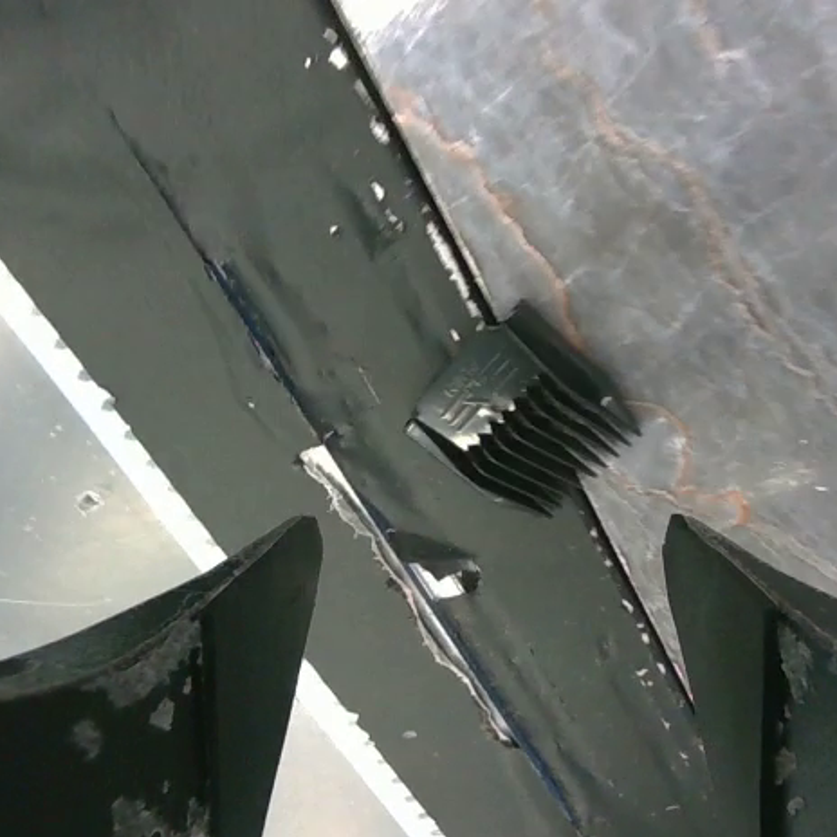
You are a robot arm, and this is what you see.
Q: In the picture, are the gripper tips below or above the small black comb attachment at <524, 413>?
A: below
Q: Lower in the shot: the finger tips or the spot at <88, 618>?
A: the spot at <88, 618>
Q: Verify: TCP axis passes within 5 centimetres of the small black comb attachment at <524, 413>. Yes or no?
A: yes
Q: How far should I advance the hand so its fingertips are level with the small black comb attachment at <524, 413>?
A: 2.0 inches
